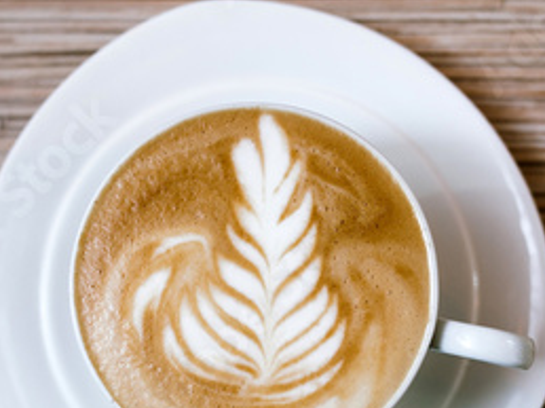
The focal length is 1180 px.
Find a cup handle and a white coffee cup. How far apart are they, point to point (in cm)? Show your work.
Cup handle: at (482, 343), depth ≈ 30.8 cm
White coffee cup: at (434, 328), depth ≈ 31.3 cm
Offset across the image ≈ 1.3 cm
Depth offset = 31.3 - 30.8 = 0.5 cm
Distance = √(offset across the image² + depth offset²) = √(1.3² + 0.5²) = 1.4 cm
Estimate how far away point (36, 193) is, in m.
0.35
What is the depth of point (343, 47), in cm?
35.1
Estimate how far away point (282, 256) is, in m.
0.32
